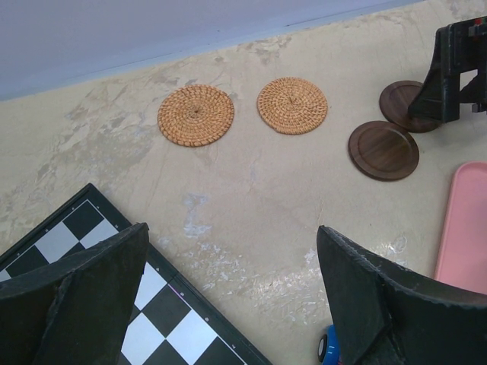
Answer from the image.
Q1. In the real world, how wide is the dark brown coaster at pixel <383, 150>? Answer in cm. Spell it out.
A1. nine centimetres

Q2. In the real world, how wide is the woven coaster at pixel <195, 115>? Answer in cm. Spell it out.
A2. eleven centimetres

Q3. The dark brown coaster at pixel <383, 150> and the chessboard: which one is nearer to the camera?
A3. the chessboard

